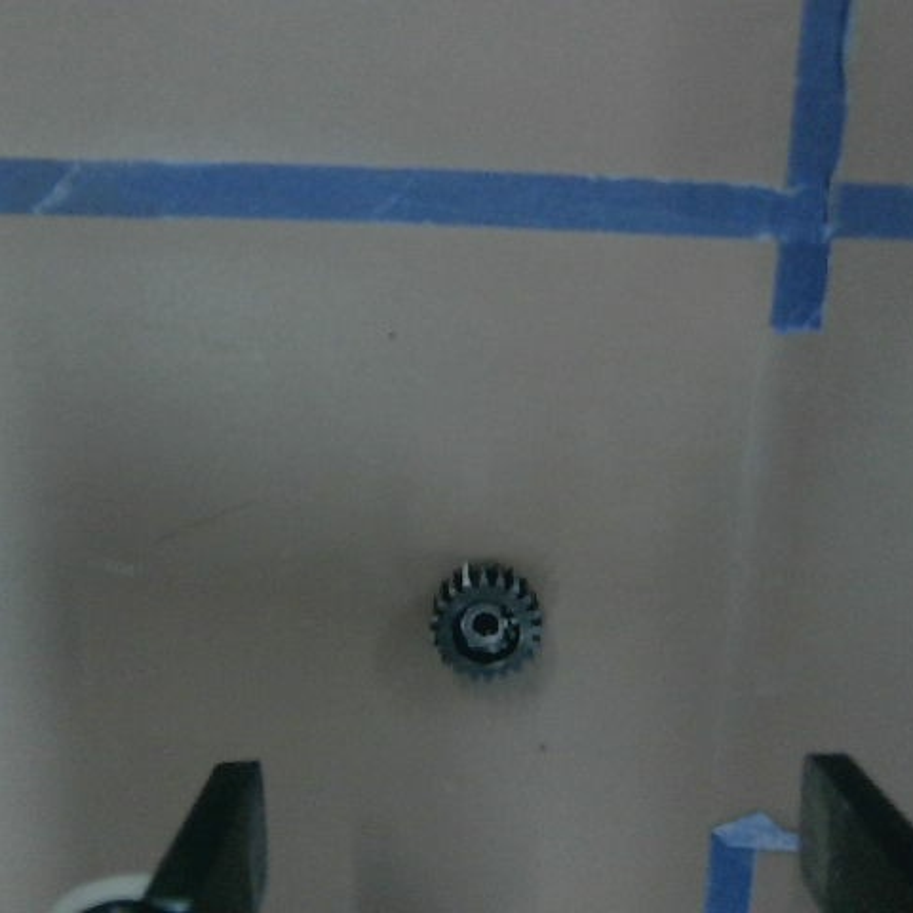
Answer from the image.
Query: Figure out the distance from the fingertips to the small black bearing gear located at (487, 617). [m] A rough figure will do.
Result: 0.03 m, roughly.
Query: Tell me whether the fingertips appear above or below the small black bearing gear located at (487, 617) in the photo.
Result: In the photo, the fingertips are below the small black bearing gear located at (487, 617).
